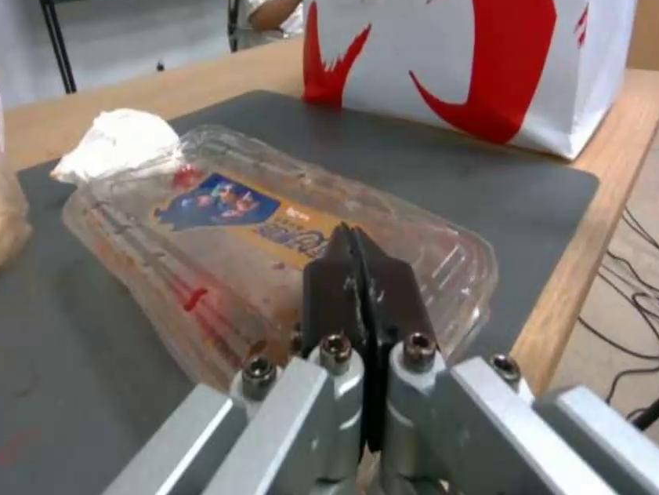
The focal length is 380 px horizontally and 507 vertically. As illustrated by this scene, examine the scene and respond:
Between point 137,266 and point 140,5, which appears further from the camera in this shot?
point 140,5

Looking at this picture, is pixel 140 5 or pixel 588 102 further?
pixel 140 5

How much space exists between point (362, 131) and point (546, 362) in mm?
254

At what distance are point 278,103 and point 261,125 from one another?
0.068 m

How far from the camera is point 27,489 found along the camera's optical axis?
0.429ft

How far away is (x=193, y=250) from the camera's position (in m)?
0.192

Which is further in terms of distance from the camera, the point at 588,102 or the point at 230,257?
the point at 588,102

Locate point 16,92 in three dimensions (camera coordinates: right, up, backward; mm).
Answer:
(-1852, 688, -2172)

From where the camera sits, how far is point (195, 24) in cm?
286.5

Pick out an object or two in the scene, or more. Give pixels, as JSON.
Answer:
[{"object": "clear hinged tray", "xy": [255, 236]}]

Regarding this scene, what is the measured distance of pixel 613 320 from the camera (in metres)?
1.321

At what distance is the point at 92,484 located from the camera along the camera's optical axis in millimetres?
132

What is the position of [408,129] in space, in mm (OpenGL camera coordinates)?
(78, 87, -379)

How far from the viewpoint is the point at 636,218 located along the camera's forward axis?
1787 millimetres

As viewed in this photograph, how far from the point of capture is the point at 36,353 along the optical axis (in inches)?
6.96

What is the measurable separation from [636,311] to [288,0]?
66.62 inches

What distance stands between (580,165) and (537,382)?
8.40 inches

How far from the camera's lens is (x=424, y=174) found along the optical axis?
1.007 feet
